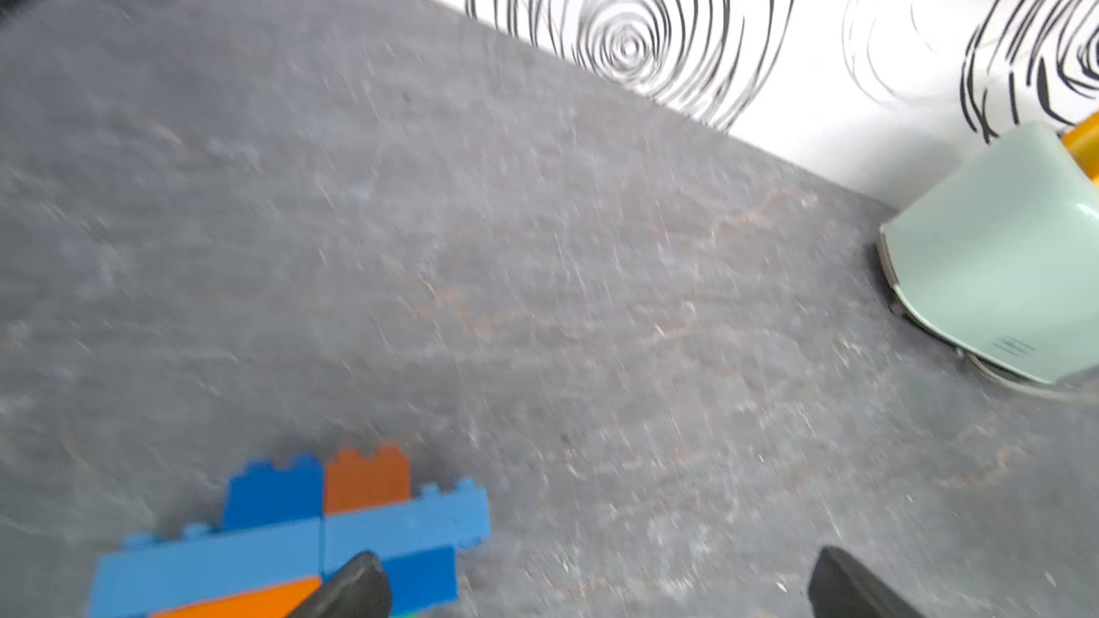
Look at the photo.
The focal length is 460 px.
Q: To approach the long blue brick at [157, 575], should a gripper at the image's centre head left or right in the picture?
A: left
Q: Which side of the orange brick at [362, 481], left or right in the camera view, faces away from the long blue brick at [157, 575]?
A: right
